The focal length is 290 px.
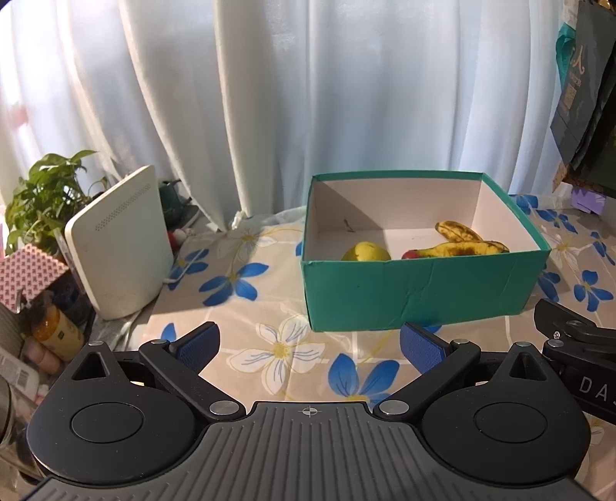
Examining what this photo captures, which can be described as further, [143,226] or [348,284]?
[143,226]

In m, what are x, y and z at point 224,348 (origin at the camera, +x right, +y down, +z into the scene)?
(-0.102, 0.115, 0.327)

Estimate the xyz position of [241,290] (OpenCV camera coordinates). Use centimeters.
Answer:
(-9.6, 5.1, 40.4)

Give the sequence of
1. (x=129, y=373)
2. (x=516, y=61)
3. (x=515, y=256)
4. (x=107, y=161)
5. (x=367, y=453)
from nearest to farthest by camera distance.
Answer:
(x=367, y=453)
(x=129, y=373)
(x=515, y=256)
(x=516, y=61)
(x=107, y=161)

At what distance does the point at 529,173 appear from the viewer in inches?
21.21

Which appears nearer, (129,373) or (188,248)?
(129,373)

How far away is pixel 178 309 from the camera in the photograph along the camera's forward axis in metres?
0.384

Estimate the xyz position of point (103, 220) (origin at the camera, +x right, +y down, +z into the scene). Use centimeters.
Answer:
(-27.4, -4.5, 31.2)

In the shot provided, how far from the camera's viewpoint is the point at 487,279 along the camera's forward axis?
0.871ft

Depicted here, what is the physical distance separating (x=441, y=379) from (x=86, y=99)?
0.721 metres

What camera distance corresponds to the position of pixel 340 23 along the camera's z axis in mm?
363

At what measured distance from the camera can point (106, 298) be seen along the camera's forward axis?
349 mm

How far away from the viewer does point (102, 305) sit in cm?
35.3

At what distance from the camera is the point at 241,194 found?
1.759 ft

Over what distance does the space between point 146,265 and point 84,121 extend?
1.445 feet

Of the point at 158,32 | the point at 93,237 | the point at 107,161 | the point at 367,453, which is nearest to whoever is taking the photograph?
the point at 367,453

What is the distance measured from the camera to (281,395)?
27.5 cm

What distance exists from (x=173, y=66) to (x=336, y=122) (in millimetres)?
317

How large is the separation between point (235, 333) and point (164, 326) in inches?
4.42

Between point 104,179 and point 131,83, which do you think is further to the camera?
point 104,179

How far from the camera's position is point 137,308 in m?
0.396

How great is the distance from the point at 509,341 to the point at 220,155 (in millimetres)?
572

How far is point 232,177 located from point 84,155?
391mm
